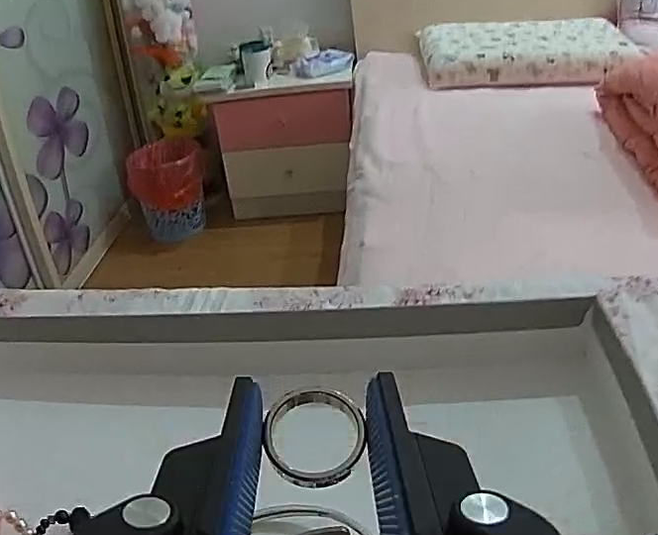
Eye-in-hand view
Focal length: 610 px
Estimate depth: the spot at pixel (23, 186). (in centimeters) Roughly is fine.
That's 151 cm.
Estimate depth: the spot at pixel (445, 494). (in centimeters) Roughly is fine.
That's 9 cm.
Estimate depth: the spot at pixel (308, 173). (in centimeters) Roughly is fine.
That's 196 cm.
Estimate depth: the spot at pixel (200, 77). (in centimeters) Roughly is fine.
That's 197 cm.
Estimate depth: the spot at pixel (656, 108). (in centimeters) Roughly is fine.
That's 101 cm.
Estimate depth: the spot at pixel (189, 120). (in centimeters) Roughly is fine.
That's 202 cm.
